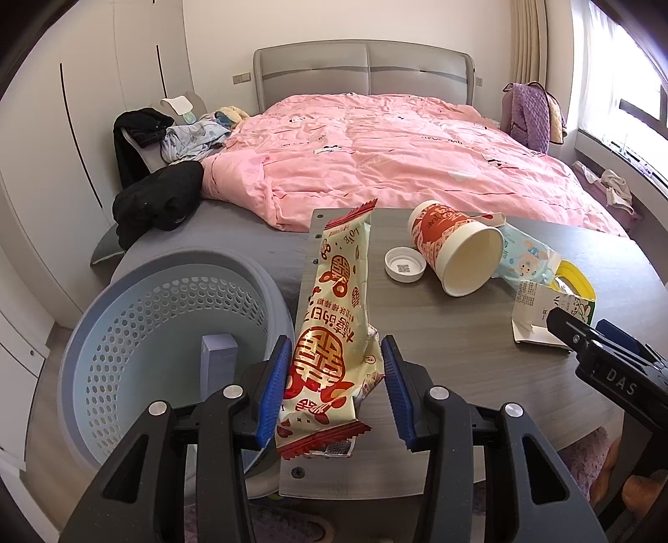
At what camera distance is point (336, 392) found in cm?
9.9

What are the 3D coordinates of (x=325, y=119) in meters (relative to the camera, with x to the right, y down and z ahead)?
(-0.050, -0.847, 1.119)

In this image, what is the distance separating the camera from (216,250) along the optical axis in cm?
24.5

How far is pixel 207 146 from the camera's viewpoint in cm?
115.6

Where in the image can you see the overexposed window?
(626, 96)

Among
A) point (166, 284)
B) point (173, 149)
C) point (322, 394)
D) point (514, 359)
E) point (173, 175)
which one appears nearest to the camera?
point (322, 394)

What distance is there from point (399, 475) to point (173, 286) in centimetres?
30.6

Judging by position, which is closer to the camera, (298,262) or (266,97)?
(298,262)

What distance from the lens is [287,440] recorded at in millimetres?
91

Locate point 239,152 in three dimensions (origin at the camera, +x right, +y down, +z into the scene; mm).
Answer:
(-288, -398, 657)

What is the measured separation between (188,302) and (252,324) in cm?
9.5

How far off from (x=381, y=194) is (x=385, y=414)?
46.4cm

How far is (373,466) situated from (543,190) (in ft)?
2.793

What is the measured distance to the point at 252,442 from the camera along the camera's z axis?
0.206 feet

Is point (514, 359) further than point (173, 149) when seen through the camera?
No

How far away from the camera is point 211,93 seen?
1.715m

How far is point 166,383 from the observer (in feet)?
0.998

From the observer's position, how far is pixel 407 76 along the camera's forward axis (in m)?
1.508
